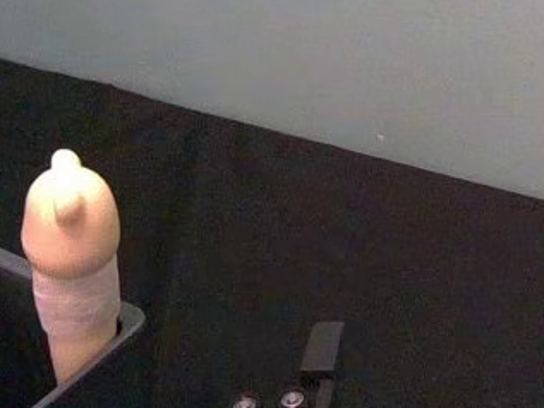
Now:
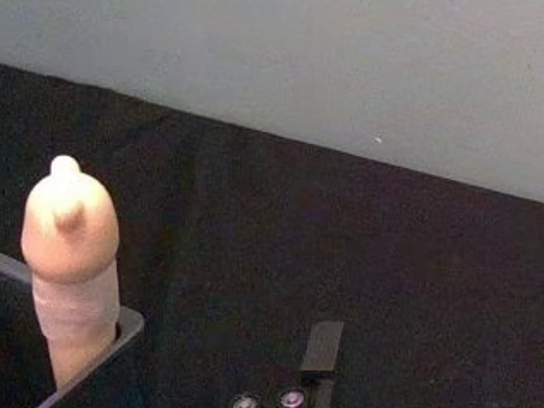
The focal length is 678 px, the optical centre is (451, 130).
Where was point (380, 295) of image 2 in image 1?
[381, 292]
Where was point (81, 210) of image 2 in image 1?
[82, 204]
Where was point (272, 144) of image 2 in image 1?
[273, 141]
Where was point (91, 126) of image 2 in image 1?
[92, 120]
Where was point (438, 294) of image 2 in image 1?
[440, 291]
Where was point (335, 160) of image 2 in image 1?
[336, 156]
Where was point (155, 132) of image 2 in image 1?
[156, 128]
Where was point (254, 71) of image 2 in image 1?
[256, 67]
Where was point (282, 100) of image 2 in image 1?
[283, 96]
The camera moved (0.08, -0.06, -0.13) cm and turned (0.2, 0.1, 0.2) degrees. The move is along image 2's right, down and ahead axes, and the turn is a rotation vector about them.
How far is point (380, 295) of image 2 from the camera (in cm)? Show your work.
Same point in image 1: (381, 292)
Lens distortion: small
With the camera's turn undone = (381, 292) rotated by (-0.2, -0.1, -0.2) degrees = (380, 295)
Shift in x = 380 − 380 = 0 px, too small to triangulate
Estimated depth ≈ 34.3 cm
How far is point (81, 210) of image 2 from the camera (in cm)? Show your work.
Same point in image 1: (82, 204)
Lens distortion: small
With the camera's turn undone = (82, 204) rotated by (-0.2, -0.1, -0.2) degrees = (81, 208)
Shift in y = 208 − 210 = -2 px, too small to triangulate
Estimated depth ≈ 12.7 cm
